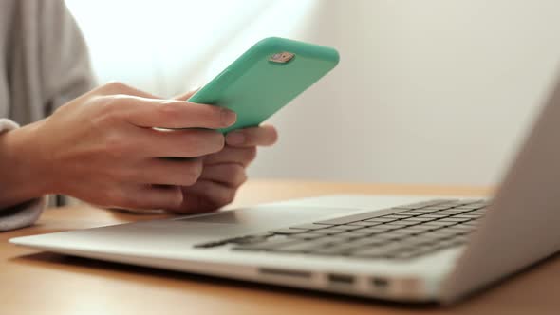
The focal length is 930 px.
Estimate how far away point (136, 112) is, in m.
0.59
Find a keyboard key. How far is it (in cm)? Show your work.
Pixel: (357, 217)
Opposite edges: (314, 223), (396, 211)
Apparent size = √((396 − 314)² + (223 − 211)²) = 83 px
True size ≈ 4.7 cm
Depth = focal length × true size / apparent size = 930 × 4.7 / 83 = 52.7 cm
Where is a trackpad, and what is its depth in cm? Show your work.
Pixel: (270, 215)
Opposite edges: (174, 219), (365, 210)
Apparent size = √((365 − 174)² + (219 − 210)²) = 191 px
True size ≈ 12.4 cm
Depth = focal length × true size / apparent size = 930 × 12.4 / 191 = 60.4 cm
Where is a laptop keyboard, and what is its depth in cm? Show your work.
Pixel: (372, 233)
Opposite edges: (198, 245), (483, 213)
Apparent size = √((483 − 198)² + (245 − 213)²) = 287 px
True size ≈ 14.5 cm
Depth = focal length × true size / apparent size = 930 × 14.5 / 287 = 47.0 cm
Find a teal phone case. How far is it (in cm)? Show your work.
Pixel: (266, 79)
Opposite edges: (192, 101), (334, 50)
Apparent size = √((334 − 192)² + (101 − 50)²) = 151 px
True size ≈ 9.5 cm
Depth = focal length × true size / apparent size = 930 × 9.5 / 151 = 58.5 cm
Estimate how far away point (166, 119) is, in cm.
56.6
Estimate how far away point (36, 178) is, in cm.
65.9
